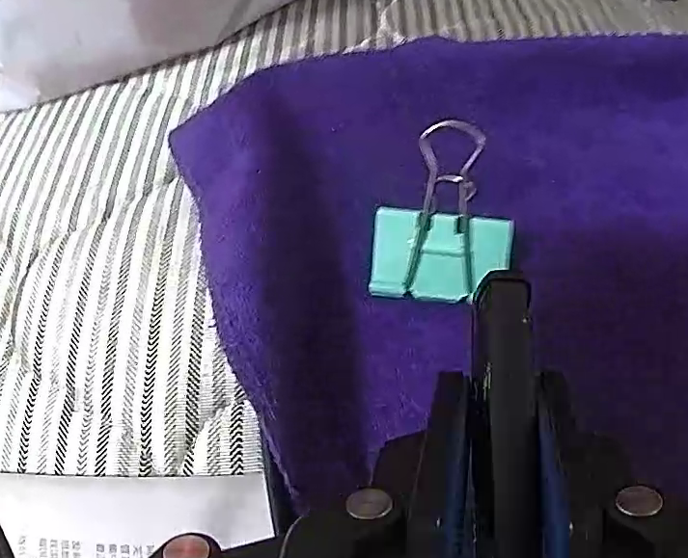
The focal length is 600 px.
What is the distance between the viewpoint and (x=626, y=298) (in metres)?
0.17

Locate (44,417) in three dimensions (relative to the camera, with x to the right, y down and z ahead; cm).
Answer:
(-10.3, 4.6, 17.8)

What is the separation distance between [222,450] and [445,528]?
10.8 cm

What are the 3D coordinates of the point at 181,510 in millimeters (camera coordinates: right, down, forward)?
(-49, 65, 157)

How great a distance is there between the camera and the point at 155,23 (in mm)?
239

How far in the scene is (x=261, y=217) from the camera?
0.17m

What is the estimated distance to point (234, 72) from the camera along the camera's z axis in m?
0.27

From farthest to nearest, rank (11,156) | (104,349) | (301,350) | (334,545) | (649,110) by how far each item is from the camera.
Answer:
1. (11,156)
2. (649,110)
3. (104,349)
4. (301,350)
5. (334,545)

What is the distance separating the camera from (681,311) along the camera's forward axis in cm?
16.8

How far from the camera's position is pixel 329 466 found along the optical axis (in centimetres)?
14.1

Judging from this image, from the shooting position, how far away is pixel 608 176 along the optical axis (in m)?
0.20

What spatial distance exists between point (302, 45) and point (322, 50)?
0.037ft

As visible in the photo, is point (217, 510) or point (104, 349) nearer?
point (217, 510)

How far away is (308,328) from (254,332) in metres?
0.02

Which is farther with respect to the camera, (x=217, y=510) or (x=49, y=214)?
(x=49, y=214)

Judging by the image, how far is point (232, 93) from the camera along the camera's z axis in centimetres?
19.8

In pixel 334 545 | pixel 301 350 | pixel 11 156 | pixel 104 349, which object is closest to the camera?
pixel 334 545

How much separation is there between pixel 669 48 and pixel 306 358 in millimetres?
188

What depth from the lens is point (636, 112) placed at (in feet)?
0.70

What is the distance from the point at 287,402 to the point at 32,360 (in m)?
0.11

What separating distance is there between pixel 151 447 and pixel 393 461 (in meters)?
0.10

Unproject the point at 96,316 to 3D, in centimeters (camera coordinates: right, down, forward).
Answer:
(-8.9, 1.4, 19.8)

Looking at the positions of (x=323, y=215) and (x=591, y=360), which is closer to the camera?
(x=591, y=360)
